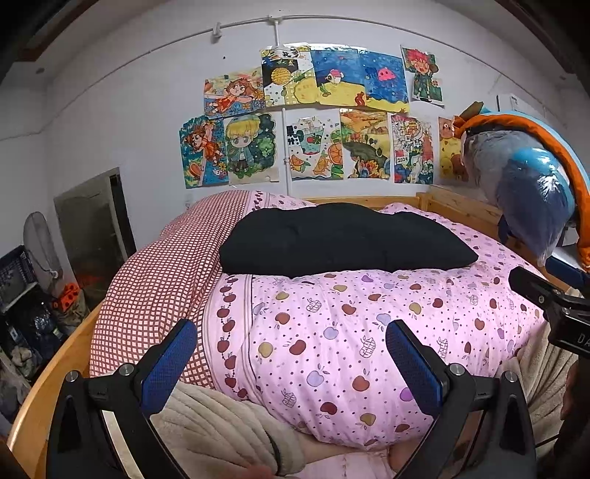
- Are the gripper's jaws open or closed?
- Open
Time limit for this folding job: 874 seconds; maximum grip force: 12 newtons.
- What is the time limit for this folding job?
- The time limit is 874 seconds.
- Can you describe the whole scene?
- Two black grippers with blue pads are held over a bed covered in pink fruit-print and red checked bedding, with a long black item lying across it. Colorful children's pictures hang on the white wall behind. Other belongings are piled to the left, and a bulging clear bag and something orange are on the right.
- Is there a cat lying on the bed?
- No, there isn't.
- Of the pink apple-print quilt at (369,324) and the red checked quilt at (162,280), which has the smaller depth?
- The pink apple-print quilt is closest.
